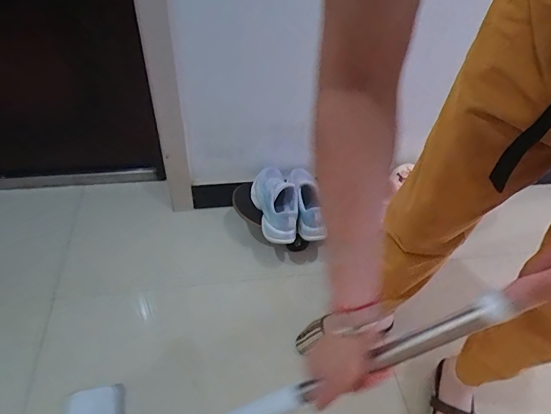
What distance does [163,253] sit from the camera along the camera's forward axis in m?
1.108

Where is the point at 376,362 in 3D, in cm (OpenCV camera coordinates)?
(9.9, 15.2, 38.0)

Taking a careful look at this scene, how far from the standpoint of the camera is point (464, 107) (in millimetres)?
507

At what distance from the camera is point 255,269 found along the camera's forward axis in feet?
3.571

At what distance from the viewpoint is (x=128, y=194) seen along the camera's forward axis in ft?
4.124

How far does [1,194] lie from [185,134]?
602mm

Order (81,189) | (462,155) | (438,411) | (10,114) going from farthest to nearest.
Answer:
(81,189) → (10,114) → (438,411) → (462,155)

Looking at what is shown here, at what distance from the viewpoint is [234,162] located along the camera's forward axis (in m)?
1.116

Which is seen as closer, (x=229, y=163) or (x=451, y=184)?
(x=451, y=184)

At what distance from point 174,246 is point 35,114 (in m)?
0.502

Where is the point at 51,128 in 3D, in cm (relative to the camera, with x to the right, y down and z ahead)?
(-66.3, -23.1, 114.6)

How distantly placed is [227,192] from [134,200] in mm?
341

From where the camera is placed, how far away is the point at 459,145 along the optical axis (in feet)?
1.722

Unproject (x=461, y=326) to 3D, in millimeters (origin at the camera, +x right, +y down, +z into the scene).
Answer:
(163, 105, 342)

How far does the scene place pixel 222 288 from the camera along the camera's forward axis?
104.2cm

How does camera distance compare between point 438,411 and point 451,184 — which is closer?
point 451,184

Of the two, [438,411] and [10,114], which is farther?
[10,114]

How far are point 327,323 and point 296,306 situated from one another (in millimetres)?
129

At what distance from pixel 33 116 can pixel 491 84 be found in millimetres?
1066

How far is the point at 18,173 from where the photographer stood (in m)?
1.226

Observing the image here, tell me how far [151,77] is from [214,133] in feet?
0.670

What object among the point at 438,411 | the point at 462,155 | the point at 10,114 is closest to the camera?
the point at 462,155

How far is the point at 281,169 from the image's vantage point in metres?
1.154
